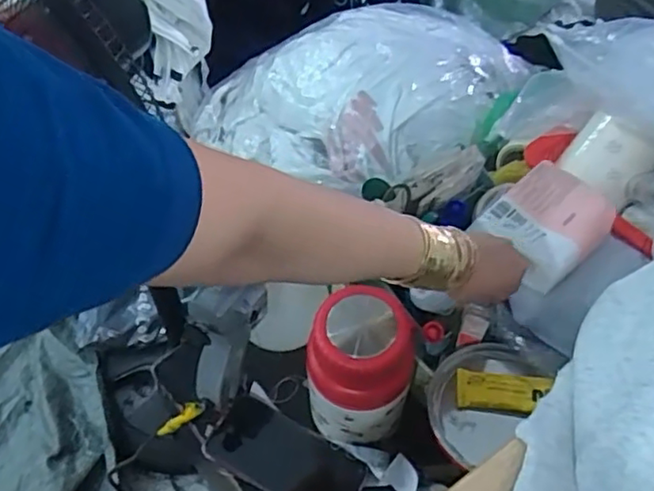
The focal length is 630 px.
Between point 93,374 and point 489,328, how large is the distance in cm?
81.1

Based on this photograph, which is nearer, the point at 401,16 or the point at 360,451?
the point at 360,451

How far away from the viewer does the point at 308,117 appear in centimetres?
117.9

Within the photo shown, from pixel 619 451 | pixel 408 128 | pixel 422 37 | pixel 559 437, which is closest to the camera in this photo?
pixel 619 451

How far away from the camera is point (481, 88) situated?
121.6 cm

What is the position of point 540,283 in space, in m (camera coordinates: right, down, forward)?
(0.207, 0.037, 0.610)

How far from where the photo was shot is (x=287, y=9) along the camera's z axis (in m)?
1.649

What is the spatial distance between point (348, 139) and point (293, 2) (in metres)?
0.716

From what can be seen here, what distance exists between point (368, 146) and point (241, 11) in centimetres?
68.7

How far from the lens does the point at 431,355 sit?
27.33 inches

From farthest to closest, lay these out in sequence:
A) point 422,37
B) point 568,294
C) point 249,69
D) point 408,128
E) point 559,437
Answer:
point 249,69 > point 422,37 > point 408,128 > point 568,294 > point 559,437

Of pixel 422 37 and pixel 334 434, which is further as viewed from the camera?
pixel 422 37

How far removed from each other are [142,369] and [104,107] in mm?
1000

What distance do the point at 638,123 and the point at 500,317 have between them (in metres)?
0.251

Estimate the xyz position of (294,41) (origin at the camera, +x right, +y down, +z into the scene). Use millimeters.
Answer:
(-67, -424, 1309)

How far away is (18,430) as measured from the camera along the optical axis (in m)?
1.113

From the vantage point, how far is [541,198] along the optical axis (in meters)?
0.641

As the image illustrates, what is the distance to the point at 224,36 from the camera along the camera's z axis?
5.025 ft

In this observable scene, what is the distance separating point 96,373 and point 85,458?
0.159 metres

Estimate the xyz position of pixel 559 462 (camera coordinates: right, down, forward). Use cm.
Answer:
(11.4, 10.6, 30.7)

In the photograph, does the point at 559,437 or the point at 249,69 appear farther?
the point at 249,69

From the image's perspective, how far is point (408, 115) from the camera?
1089mm

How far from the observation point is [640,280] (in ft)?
1.166
